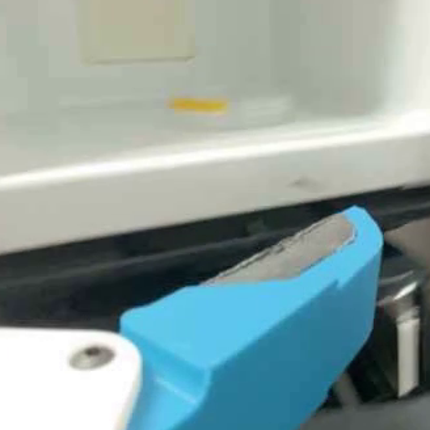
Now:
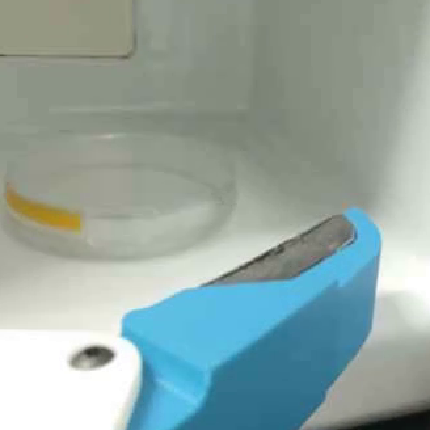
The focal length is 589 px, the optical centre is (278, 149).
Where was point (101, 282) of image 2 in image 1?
[238, 135]
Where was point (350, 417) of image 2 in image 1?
[382, 184]
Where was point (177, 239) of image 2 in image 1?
[270, 119]
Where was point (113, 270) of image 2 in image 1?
[241, 133]
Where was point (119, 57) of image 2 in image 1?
[186, 57]
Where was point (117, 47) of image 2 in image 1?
[183, 52]
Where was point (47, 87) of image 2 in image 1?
[138, 83]
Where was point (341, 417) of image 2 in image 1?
[377, 183]
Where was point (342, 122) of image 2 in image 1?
[348, 66]
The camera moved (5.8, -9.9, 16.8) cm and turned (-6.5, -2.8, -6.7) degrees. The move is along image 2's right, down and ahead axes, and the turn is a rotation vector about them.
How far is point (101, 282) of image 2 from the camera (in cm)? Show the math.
In image 1: (238, 135)
Lens distortion: small
Corrected for the turn = (238, 135) rotated by (6.5, 2.8, 6.7) degrees = (272, 65)
Disparity in y = 65 − 282 = -217 px
Pixels from centre = 65 − 149 = -84 px
Depth = (focal length × move down − pixels from centre × move ahead) ÷ disparity = (589 × (-9.9) − (-84) × 16.8) ÷ (-217) = (-5831.1 − (-1411.2)) ÷ (-217) = -4419.9 ÷ (-217) = 20.4 cm
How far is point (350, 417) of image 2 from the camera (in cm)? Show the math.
In image 1: (382, 184)
Lens distortion: small
Corrected for the turn = (382, 184) rotated by (6.5, 2.8, 6.7) degrees = (411, 131)
Disparity in y = 131 − 417 = -286 px
Pixels from centre = 131 − 149 = -18 px
Depth = (focal length × move down − pixels from centre × move ahead) ÷ disparity = (589 × (-9.9) − (-18) × 16.8) ÷ (-286) = (-5831.1 − (-302.4)) ÷ (-286) = -5528.7 ÷ (-286) = 19.3 cm
